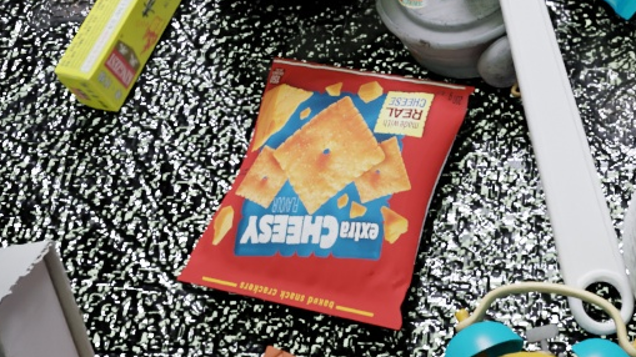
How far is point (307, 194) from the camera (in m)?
0.622
